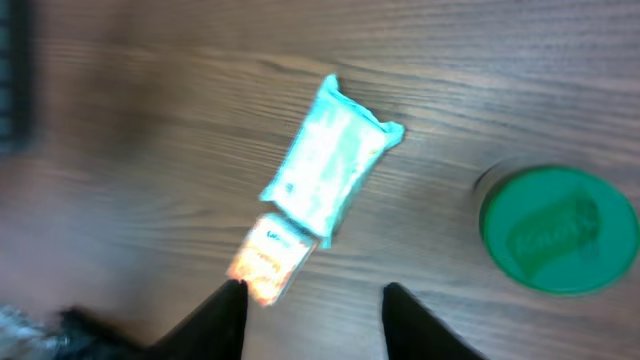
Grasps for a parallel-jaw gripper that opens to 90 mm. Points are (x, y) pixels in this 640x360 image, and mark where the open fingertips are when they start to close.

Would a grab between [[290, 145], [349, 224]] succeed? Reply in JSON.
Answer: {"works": true}

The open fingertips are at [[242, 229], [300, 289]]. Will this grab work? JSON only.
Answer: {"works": false, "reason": "off_balance"}

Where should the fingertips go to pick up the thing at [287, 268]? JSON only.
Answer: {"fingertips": [[273, 172], [348, 231]]}

